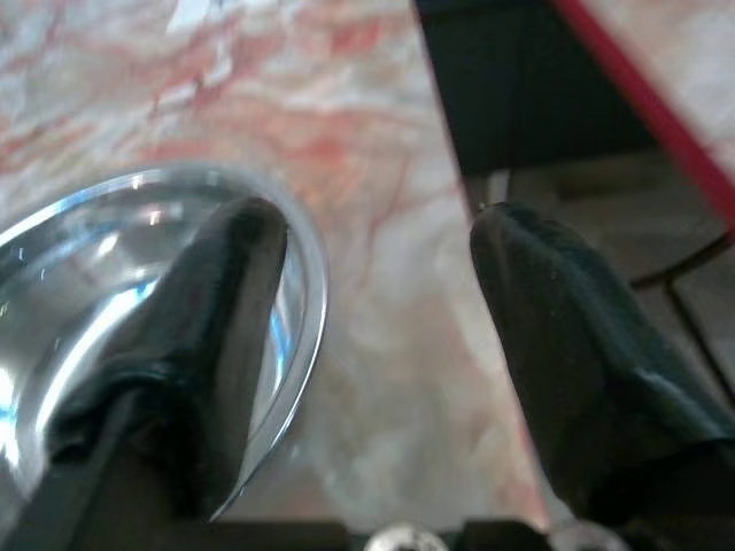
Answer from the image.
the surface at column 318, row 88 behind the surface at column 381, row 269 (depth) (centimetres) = 9
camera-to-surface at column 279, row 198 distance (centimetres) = 17
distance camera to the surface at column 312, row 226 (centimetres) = 16
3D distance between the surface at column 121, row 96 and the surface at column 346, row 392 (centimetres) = 27
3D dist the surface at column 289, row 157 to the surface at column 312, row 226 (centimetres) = 9
